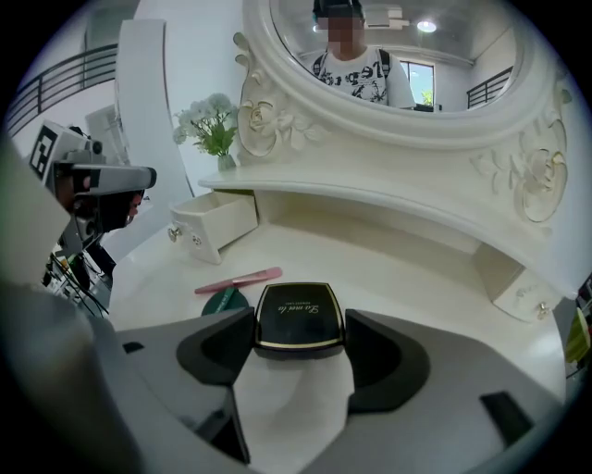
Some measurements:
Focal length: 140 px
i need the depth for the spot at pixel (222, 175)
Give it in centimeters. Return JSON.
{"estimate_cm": 25.7}
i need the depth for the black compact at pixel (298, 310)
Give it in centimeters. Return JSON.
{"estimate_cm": 9.1}
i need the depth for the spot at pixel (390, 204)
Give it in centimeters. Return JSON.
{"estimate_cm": 11.4}
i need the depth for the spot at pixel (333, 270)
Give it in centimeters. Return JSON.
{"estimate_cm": 16.5}
